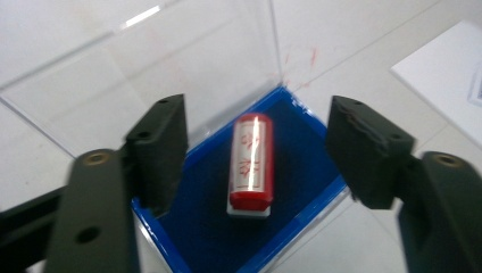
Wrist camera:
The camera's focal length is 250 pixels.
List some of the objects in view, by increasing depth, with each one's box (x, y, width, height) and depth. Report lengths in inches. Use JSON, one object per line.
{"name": "red can", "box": [227, 113, 47, 104], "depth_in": 5.1}
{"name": "blue tray", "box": [132, 88, 214, 184], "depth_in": 5.7}
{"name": "clear plastic box", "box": [0, 0, 282, 157], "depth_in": 8.6}

